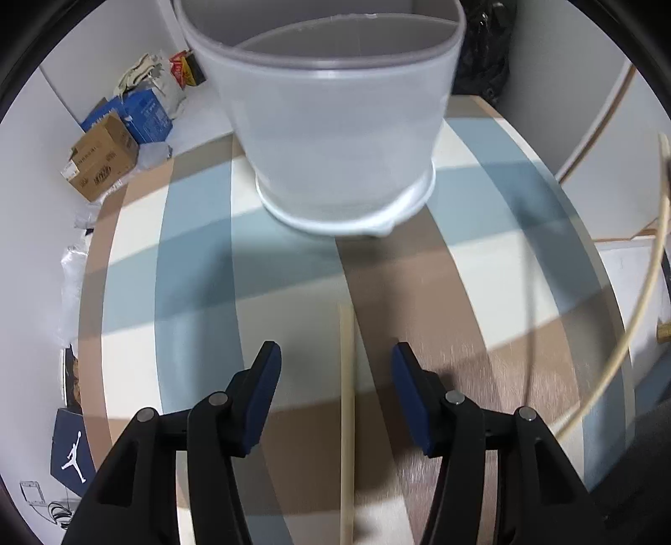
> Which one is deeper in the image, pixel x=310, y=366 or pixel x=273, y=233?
pixel x=273, y=233
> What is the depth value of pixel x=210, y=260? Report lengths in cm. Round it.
15
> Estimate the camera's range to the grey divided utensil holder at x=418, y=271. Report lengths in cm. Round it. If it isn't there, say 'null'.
null
